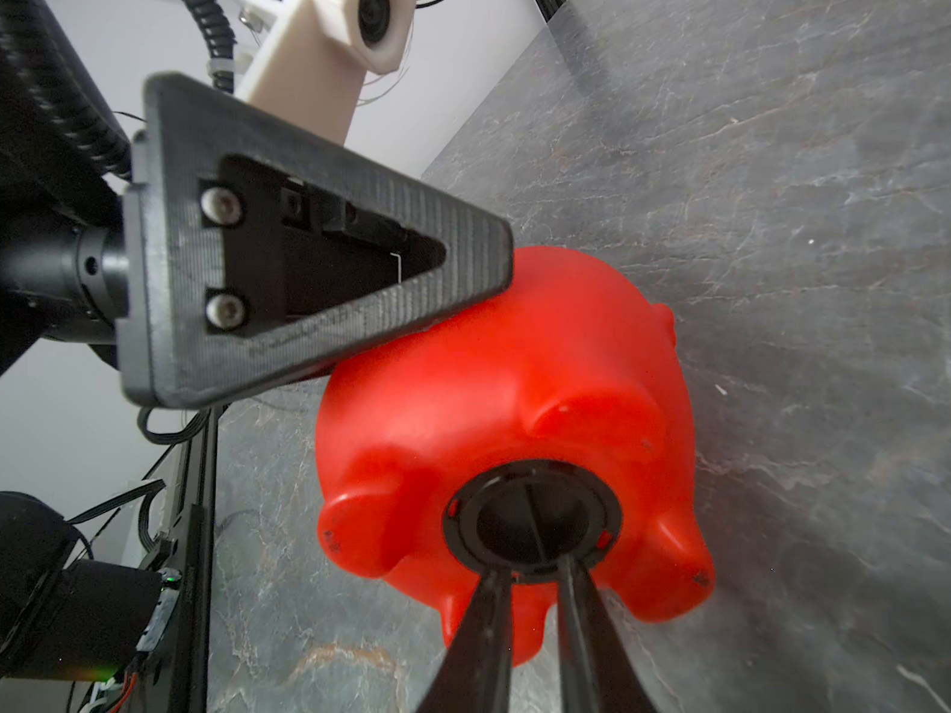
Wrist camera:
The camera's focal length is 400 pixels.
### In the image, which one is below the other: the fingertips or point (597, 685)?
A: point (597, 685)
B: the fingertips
A: point (597, 685)

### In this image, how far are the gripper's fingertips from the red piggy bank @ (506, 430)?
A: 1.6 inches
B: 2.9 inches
A: 1.6 inches

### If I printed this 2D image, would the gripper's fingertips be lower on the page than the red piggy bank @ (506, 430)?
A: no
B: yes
B: yes

